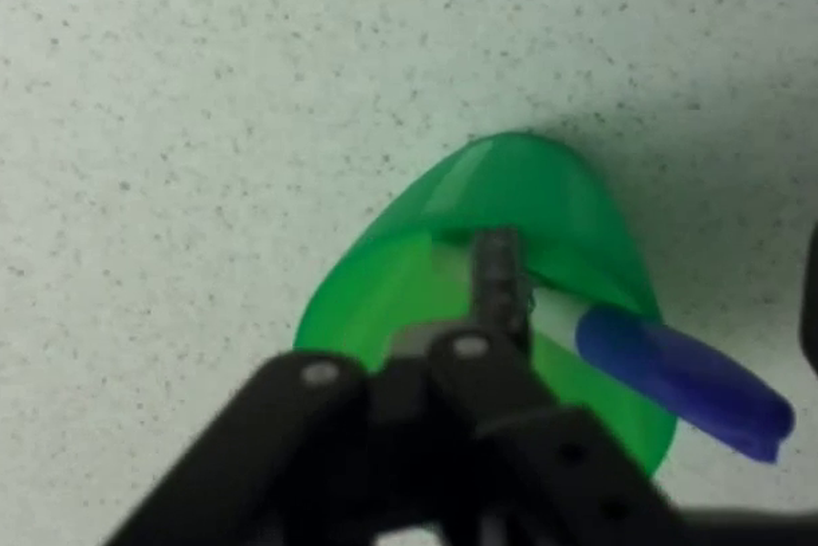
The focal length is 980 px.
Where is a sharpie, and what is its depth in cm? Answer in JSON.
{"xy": [688, 377], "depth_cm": 16.6}
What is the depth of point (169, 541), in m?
0.091
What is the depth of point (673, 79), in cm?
25.4
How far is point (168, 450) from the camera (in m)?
0.326
